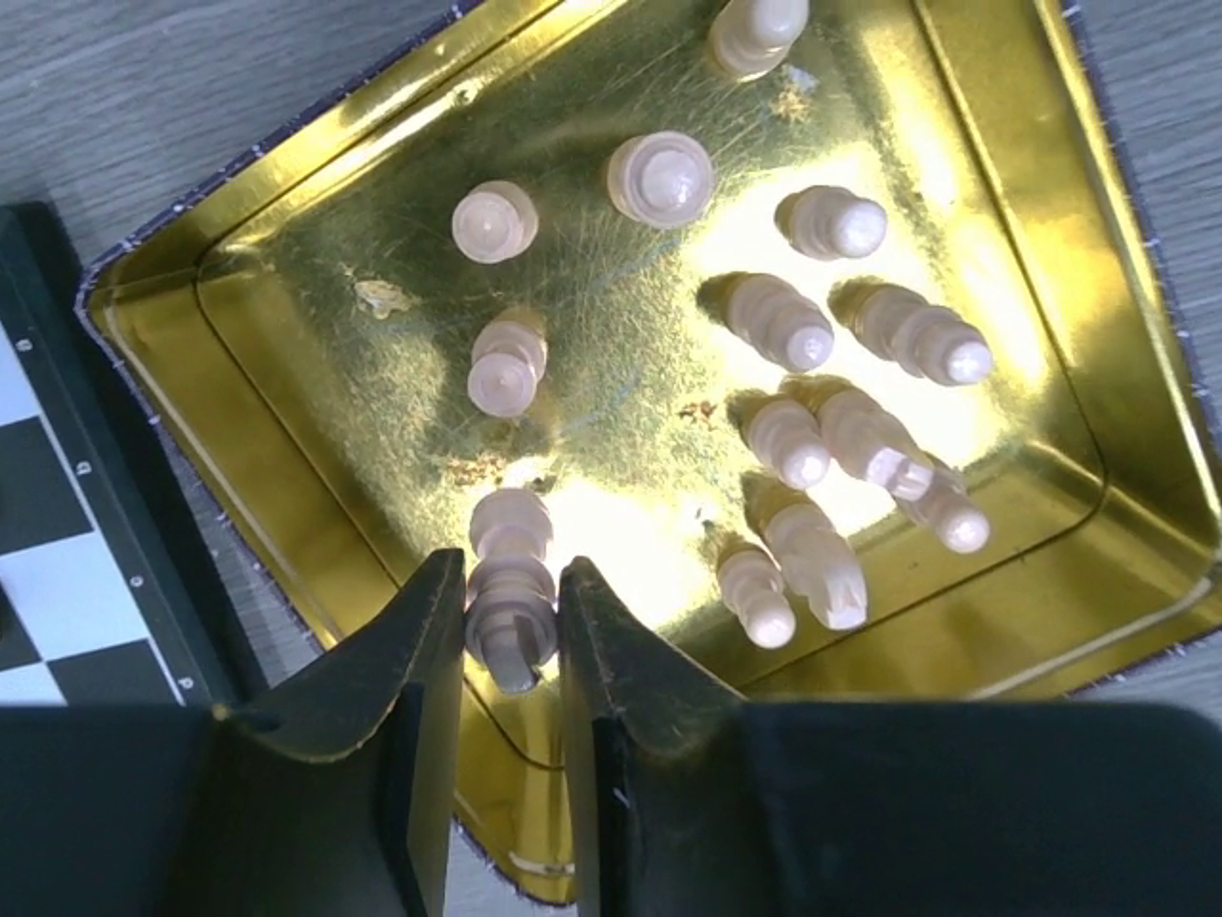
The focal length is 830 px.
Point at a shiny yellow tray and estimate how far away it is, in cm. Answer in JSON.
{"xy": [294, 310], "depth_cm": 19.7}
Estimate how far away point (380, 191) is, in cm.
18.7
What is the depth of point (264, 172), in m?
0.15
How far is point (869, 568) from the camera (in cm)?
21.4
